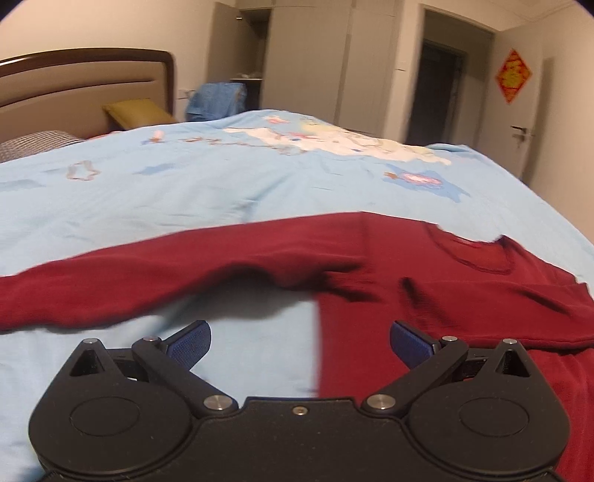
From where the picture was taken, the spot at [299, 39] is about 2225 mm away.
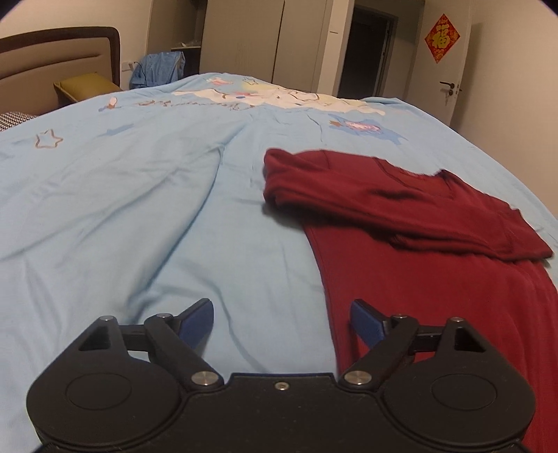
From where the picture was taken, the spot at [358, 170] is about 381 mm away.
